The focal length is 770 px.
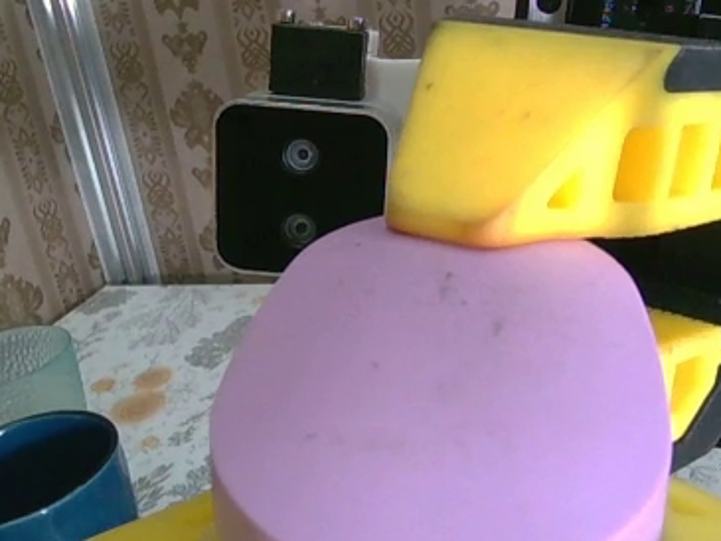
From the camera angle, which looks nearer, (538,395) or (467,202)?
(538,395)

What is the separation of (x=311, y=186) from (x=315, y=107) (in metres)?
0.02

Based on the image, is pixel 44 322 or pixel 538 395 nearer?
pixel 538 395

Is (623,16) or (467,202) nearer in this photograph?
(467,202)

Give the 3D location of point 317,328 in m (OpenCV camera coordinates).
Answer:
(-0.004, 0.005, 0.071)

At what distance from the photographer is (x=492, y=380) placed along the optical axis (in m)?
0.06

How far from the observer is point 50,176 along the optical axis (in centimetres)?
77.6

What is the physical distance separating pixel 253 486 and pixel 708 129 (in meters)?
0.08

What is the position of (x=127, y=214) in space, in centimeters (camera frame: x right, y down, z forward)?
(-24.5, -6.0, 83.7)

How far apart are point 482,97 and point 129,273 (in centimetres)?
81.1

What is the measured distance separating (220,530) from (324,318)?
2.0 centimetres

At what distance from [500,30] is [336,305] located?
48 mm

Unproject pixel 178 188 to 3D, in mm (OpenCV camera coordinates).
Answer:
(-188, -86, 821)

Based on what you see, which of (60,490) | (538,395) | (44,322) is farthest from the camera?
(44,322)

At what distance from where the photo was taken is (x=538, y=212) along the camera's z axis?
8.6 centimetres

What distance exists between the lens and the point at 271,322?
7.3 centimetres

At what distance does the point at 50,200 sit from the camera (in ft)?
2.54

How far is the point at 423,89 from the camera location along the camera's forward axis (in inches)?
3.80

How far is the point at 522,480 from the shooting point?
0.06 m

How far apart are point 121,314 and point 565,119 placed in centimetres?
70.8

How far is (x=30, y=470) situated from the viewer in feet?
1.38

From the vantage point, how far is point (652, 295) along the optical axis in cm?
13.9

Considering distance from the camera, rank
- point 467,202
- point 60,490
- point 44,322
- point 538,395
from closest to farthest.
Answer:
point 538,395, point 467,202, point 60,490, point 44,322
